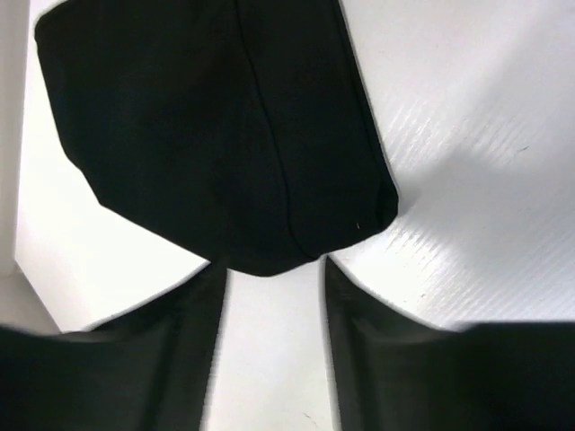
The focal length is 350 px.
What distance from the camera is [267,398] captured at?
29.9cm

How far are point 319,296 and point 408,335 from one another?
18.5cm

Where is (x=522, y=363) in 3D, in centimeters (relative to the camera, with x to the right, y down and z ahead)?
(2.1, 1.3, 3.1)

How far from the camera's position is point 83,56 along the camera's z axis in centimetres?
33.7

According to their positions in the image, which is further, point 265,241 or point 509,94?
point 265,241

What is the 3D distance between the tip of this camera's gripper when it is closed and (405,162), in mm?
99

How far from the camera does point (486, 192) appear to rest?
177 mm

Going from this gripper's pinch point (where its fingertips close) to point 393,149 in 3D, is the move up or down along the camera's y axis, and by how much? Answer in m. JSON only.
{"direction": "up", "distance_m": 0.056}

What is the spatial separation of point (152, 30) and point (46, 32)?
0.180 metres

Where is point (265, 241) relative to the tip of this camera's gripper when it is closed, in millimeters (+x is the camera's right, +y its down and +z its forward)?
(-10, 0, 113)

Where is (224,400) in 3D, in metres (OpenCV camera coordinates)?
(-0.061, 0.173, 0.335)

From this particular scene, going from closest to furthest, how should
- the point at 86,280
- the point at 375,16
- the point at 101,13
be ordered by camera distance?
1. the point at 375,16
2. the point at 101,13
3. the point at 86,280

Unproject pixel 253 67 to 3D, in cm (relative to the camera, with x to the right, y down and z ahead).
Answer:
(-2.3, -10.3, 24.1)

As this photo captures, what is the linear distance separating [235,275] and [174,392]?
8.34 inches

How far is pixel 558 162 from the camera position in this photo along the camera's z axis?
15.8cm

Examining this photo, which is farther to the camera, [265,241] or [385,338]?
[265,241]

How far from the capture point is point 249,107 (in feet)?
0.817

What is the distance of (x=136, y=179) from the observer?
0.322 meters

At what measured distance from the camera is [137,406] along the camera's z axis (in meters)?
0.066

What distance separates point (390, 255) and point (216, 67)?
0.178 meters

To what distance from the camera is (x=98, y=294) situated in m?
0.450

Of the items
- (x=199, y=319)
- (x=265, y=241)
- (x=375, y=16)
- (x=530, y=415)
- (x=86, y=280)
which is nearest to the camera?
(x=530, y=415)

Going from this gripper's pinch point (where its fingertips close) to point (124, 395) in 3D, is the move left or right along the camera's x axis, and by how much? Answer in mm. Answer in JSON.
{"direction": "left", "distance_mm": 22}

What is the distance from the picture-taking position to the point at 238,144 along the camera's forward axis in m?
0.261

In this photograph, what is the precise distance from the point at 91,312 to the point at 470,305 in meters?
0.468

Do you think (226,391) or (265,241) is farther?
(226,391)

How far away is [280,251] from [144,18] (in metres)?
0.215
